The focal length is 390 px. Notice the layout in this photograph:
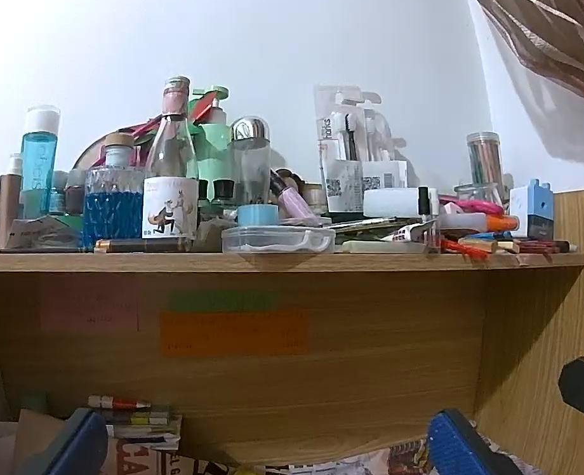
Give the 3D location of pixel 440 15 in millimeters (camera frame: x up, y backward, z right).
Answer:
(443, -635, 289)

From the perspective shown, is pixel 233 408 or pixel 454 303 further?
pixel 454 303

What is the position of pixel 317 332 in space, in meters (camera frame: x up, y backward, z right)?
(-0.134, -0.542, 0.036)

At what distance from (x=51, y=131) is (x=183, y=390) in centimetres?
38.1

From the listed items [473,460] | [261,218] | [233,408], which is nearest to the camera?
[473,460]

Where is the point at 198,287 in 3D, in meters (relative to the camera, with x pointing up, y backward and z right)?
(-0.066, -0.507, -0.125)

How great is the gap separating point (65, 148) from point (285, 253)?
38.9 cm

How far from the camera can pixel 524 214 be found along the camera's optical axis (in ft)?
1.515

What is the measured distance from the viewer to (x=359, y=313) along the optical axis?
55.8cm

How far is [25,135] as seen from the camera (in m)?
0.358

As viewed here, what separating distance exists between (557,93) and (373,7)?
0.341m

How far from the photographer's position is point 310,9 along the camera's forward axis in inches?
22.70

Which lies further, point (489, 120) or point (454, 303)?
point (489, 120)

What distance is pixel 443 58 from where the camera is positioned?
2.065 feet

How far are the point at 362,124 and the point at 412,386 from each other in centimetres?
40.6

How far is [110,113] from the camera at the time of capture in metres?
0.502

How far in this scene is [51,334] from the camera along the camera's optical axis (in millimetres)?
454

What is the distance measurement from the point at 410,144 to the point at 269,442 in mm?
515

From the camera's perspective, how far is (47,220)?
0.307 metres

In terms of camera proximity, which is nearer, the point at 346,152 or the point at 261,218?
the point at 261,218

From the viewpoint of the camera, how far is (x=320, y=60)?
576mm

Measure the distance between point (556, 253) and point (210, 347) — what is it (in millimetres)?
465

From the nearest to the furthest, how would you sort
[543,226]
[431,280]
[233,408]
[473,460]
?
[473,460]
[543,226]
[233,408]
[431,280]
